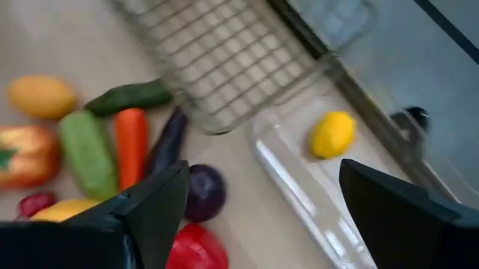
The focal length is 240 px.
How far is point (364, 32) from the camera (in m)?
0.389
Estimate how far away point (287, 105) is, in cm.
35.8
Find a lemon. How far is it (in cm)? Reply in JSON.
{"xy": [332, 135], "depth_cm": 30.6}
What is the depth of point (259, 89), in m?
0.361
